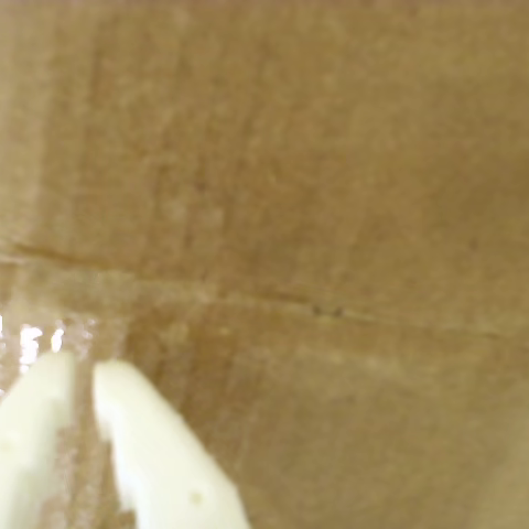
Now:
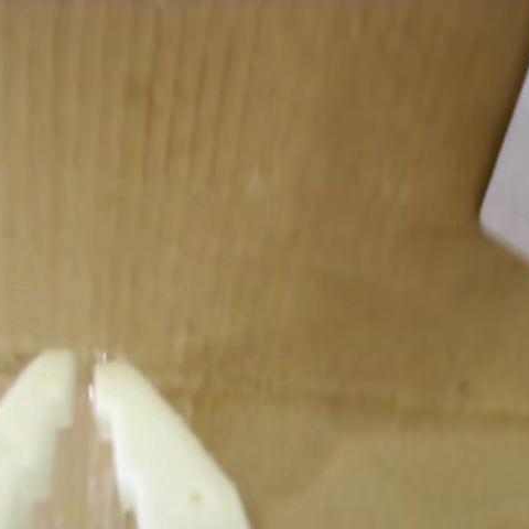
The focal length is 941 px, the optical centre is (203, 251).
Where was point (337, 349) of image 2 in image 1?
[465, 248]
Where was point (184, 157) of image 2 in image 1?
out of view
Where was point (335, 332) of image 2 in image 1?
[464, 215]
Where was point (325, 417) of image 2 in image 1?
[431, 371]
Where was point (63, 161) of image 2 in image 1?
out of view
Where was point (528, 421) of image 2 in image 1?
out of view
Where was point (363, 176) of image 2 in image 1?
out of view
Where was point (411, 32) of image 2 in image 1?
out of view
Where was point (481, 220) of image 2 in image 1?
out of view
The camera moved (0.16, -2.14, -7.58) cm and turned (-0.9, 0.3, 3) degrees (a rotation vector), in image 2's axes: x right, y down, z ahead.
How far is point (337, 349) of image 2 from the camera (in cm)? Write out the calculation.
Same point in image 1: (465, 248)
Lens distortion: small
With the camera's turn undone = (465, 248) rotated by (0.9, -0.3, -3) degrees = (459, 220)
Disparity in y = 220 − 349 = -129 px
Pixels from centre = 220 − 251 = -31 px
Depth = (focal length × move down − pixels from centre × move ahead) ÷ disparity = (941 × (-2.14) − (-31) × (-7.58)) ÷ (-129) = (-2013.74 − 234.98) ÷ (-129) = -2248.72 ÷ (-129) = 17.4 cm
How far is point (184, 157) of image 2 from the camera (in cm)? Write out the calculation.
Same point in image 1: out of view, so can't triangulate
Depth ≈ 15.5 cm
